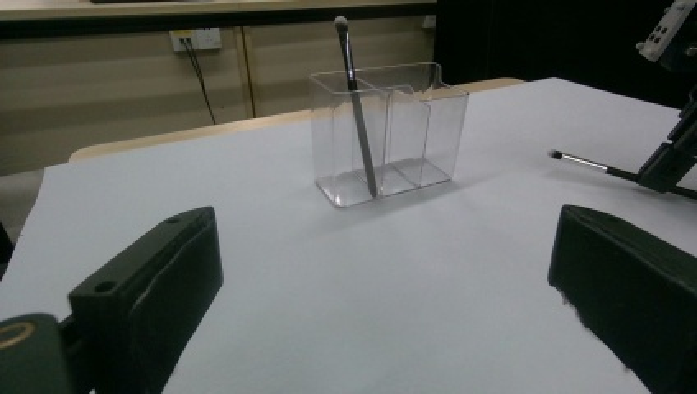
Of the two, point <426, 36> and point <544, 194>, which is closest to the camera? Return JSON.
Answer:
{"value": "point <544, 194>"}
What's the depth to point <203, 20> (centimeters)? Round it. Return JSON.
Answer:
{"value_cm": 97}
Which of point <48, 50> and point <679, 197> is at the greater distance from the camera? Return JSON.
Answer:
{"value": "point <48, 50>"}
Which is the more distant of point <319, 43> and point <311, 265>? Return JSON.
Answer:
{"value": "point <319, 43>"}
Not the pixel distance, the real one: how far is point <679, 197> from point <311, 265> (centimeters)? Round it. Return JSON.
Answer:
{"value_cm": 34}
